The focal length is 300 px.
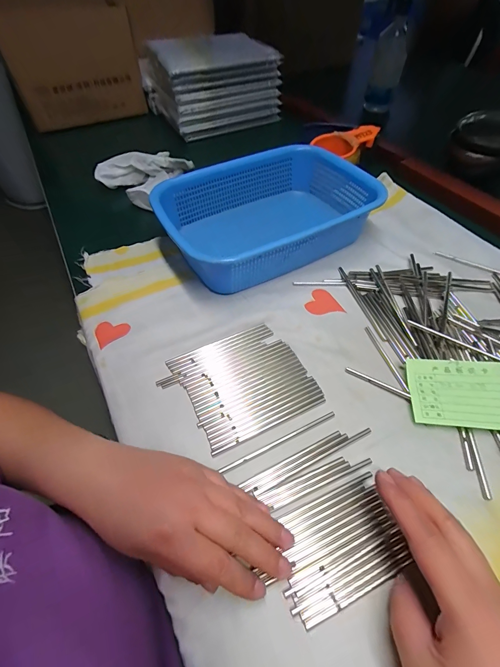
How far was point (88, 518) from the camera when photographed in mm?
205

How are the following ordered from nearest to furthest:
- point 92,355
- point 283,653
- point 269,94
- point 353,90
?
point 283,653 → point 92,355 → point 269,94 → point 353,90

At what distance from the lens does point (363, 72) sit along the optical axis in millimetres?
975

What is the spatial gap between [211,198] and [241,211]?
0.196 ft

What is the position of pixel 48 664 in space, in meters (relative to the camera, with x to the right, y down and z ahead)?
(-0.108, 0.176, 0.161)

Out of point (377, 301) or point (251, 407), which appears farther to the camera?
point (377, 301)

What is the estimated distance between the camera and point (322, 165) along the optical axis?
498 millimetres

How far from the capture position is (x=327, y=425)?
0.285 m

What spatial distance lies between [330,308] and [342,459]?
178 mm

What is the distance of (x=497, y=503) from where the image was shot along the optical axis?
0.245 metres

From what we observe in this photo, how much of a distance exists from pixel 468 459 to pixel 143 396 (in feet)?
1.007

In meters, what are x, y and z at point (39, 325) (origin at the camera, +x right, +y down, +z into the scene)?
(-1.023, -0.038, 1.473)

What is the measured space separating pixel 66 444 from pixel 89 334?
144 millimetres

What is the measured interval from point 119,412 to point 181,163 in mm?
448

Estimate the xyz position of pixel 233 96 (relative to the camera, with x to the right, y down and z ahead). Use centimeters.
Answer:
(-3.5, -51.3, 65.5)

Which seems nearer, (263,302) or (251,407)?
(251,407)

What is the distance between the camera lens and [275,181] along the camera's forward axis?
50.8 centimetres

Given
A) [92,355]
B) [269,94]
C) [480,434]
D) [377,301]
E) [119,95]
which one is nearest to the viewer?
[480,434]

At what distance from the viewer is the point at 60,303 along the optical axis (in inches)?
57.06

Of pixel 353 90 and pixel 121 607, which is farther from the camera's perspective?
pixel 353 90

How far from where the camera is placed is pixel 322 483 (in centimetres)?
25.5

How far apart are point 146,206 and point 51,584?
50.7 centimetres

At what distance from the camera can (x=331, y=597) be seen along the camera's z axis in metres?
0.210
